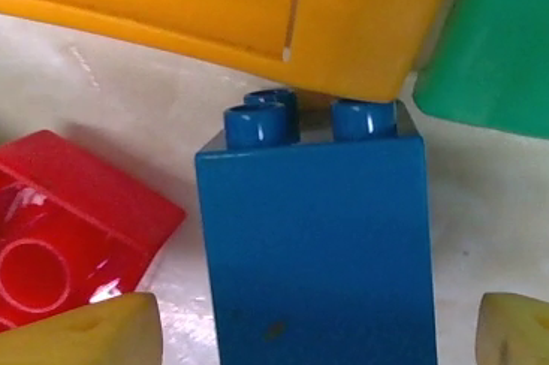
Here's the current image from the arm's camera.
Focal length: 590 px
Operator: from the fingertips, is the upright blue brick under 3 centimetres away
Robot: yes
